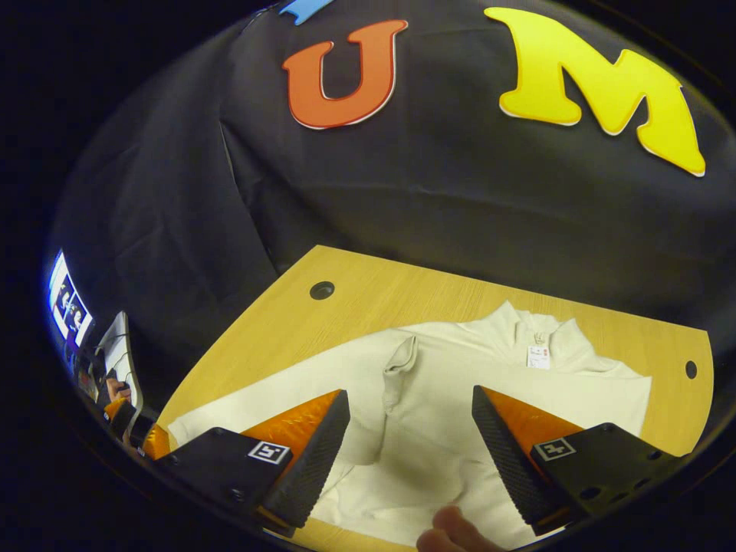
If I'm looking through this camera, how far away is the point at (555, 431)?
=> Somewhere near 6.2cm.
If I'm looking through this camera, how far away is the point at (255, 392)?
=> Somewhere near 34.1cm.
If I'm looking through this camera, how far away is the point at (238, 233)?
=> Somewhere near 72.9cm.
